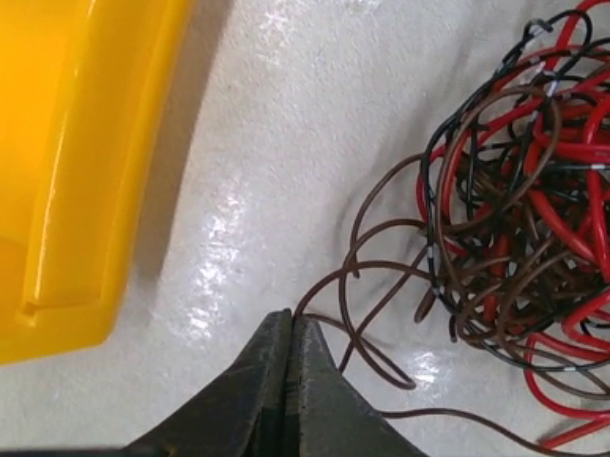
(1) What's the camera depth reading for the spot at 531,349 (cm)? Number only.
Solution: 17.7
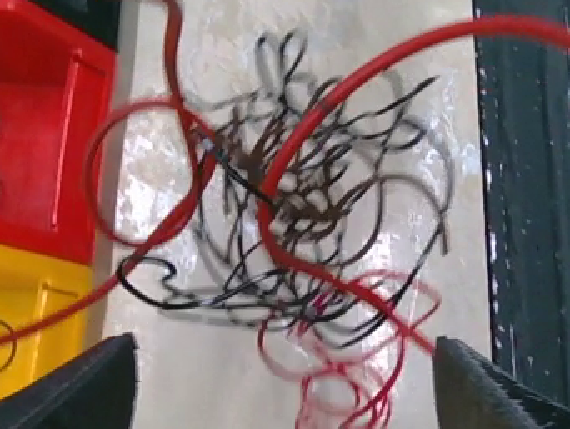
(2) What's the camera depth reading for the red bin at 25,196 (cm)? Number only.
Solution: 37.2
